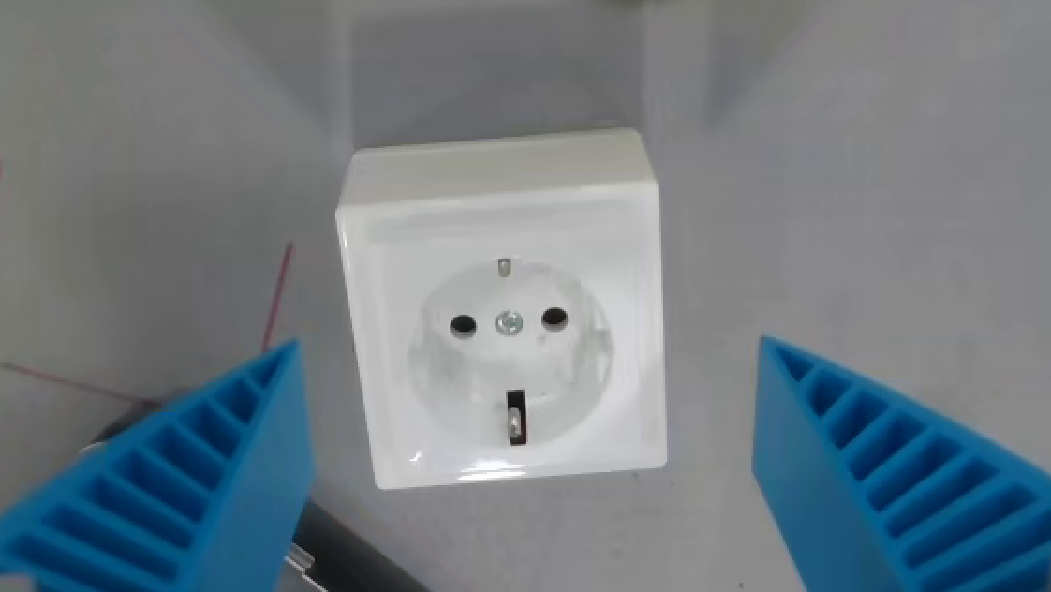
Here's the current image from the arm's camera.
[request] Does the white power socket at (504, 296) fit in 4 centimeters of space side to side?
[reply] no
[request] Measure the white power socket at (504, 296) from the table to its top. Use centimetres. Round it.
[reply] It's 5 centimeters tall.
